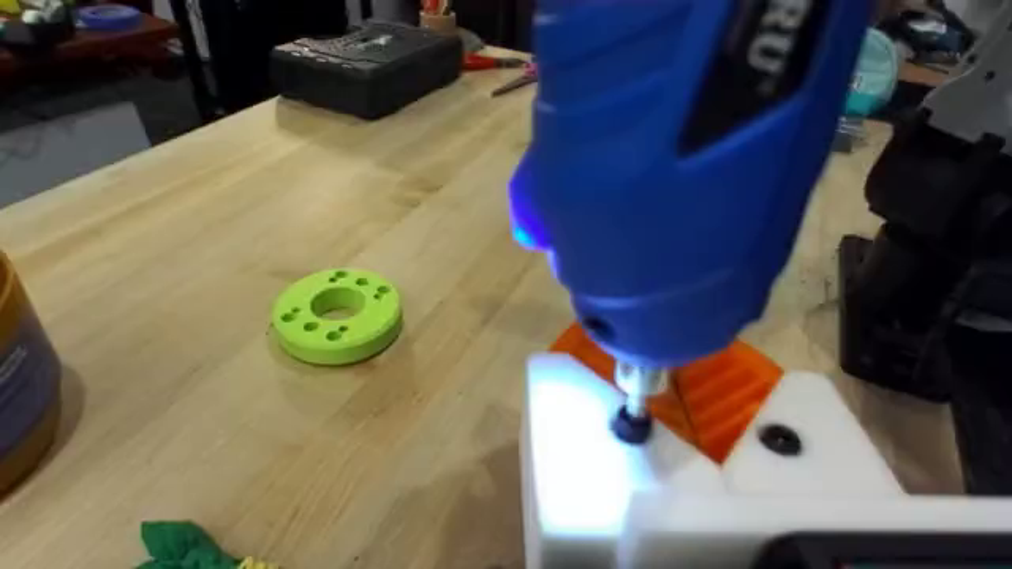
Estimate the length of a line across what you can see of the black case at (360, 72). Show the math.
Actual size: about 26.7 cm
Edge pixels: (281, 93), (462, 47)
Size in the image = sqrt((462 - 281)^2 + (93 - 47)^2) = 187 px
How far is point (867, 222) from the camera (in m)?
0.584
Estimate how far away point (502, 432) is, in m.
0.352
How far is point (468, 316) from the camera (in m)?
0.435
